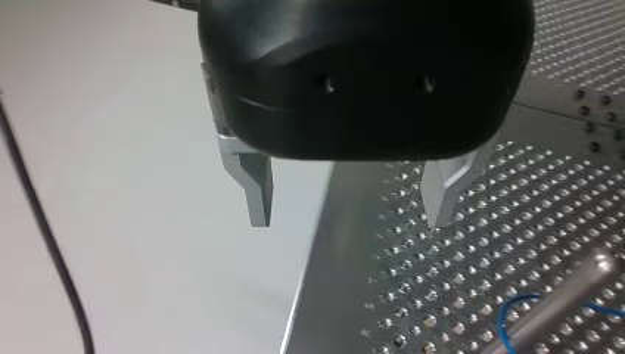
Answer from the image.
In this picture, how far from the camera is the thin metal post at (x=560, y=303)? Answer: around 190 millimetres
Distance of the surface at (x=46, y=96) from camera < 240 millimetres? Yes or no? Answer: no
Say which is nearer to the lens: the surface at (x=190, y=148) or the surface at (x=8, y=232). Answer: the surface at (x=8, y=232)
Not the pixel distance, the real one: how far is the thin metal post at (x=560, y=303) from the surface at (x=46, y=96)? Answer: around 465 millimetres
